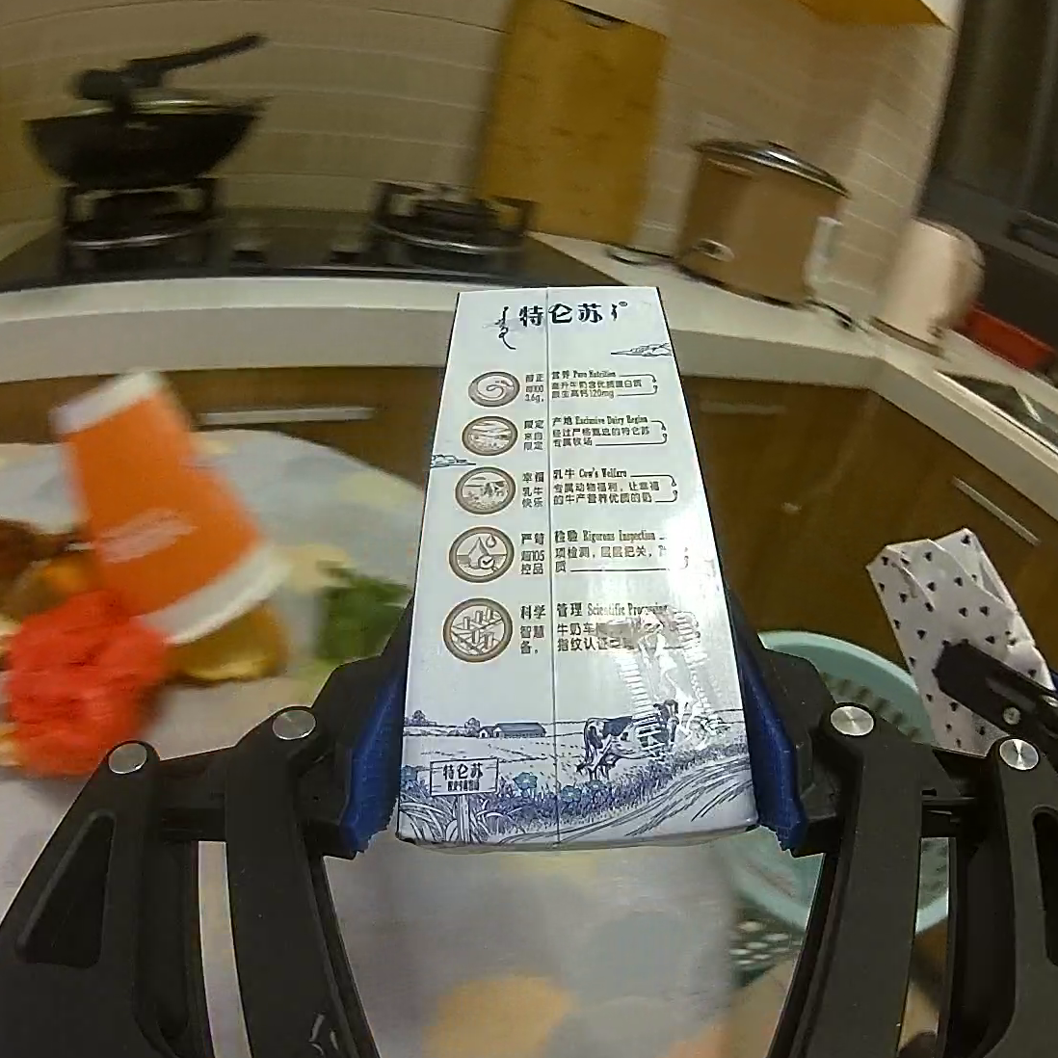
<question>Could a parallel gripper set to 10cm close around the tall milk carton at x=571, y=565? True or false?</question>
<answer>True.</answer>
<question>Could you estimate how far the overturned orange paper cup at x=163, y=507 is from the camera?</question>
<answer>Approximately 21.0cm.</answer>
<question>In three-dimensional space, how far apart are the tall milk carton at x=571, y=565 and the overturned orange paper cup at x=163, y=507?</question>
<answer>Approximately 20.6cm.</answer>
